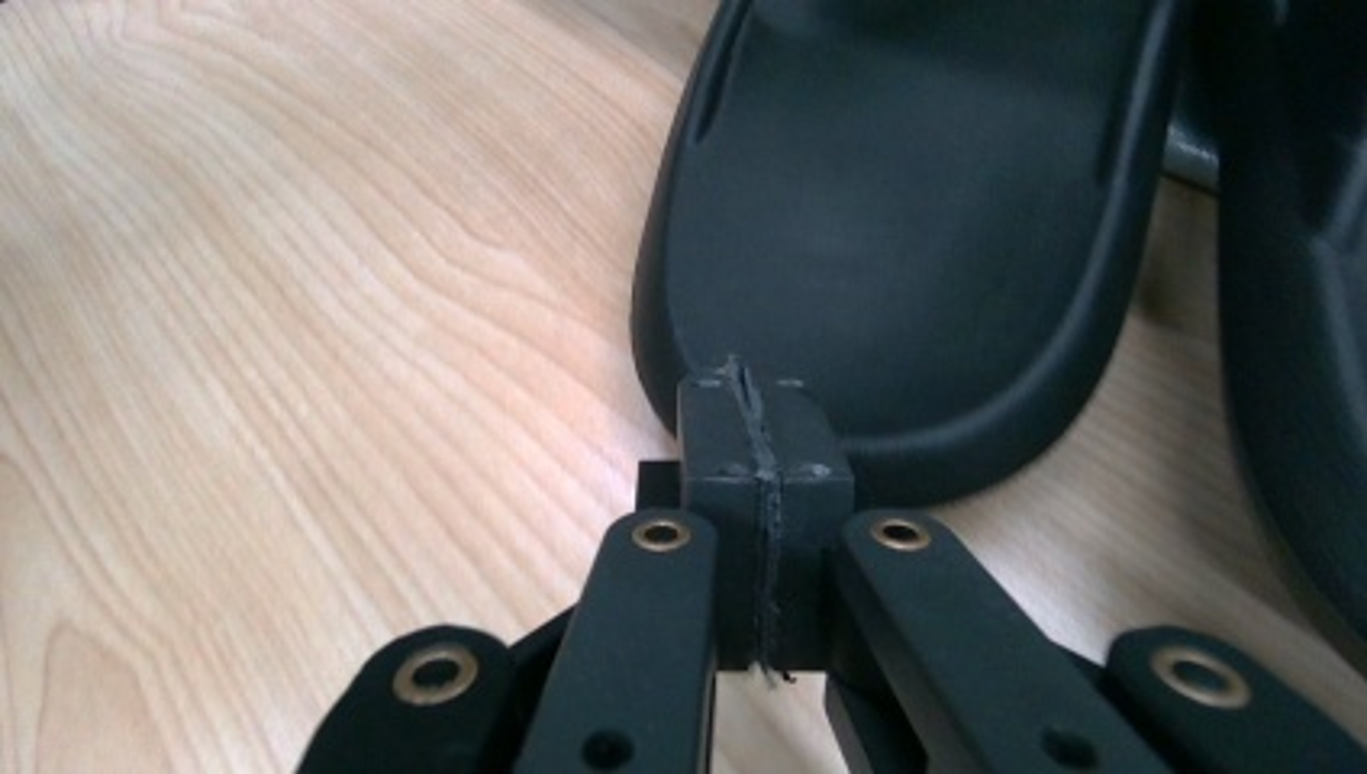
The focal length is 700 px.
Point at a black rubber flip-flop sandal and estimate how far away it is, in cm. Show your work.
Pixel: (907, 169)
Endpoints: (661, 167), (1131, 277)
Size in the image = √((1131 - 661)² + (277 - 167)²) = 483 px
Real size ≈ 9.9 cm
Distance = focal length · real size / size in the image = 700 · 9.9 / 483 = 14.3 cm
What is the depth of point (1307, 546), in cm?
8.9
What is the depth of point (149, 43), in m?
0.274
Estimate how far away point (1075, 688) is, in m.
0.052
